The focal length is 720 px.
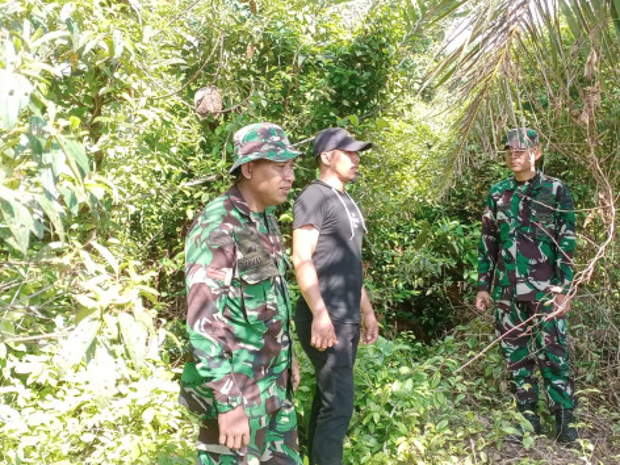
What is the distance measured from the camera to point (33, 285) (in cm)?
378

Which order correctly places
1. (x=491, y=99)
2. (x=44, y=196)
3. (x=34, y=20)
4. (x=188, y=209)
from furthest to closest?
(x=188, y=209) > (x=491, y=99) > (x=34, y=20) > (x=44, y=196)

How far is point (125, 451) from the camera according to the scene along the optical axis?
11.4 feet

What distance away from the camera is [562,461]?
12.3 ft

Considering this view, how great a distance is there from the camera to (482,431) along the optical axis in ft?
13.2

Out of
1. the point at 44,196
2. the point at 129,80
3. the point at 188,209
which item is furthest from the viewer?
the point at 188,209

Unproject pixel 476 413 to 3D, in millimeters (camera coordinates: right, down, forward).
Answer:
(1012, 1099, 4361)

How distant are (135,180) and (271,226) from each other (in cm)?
185

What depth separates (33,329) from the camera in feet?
10.2

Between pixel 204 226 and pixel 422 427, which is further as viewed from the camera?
pixel 422 427

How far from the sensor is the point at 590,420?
13.8ft

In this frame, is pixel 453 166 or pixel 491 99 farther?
pixel 453 166

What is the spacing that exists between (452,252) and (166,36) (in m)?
2.75

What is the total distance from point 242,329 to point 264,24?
2.99 m

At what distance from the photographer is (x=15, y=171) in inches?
72.5

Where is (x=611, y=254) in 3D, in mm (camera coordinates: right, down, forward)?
(2222, 160, 5183)

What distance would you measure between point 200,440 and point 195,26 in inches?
134

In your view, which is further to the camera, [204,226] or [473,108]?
[473,108]

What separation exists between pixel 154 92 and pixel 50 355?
1588mm

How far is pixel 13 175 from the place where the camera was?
5.96 ft

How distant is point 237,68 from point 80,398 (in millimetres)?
2506

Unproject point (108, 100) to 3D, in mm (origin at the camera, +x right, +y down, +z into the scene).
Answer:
(-1053, -695, 3895)

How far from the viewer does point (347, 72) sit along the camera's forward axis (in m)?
5.07
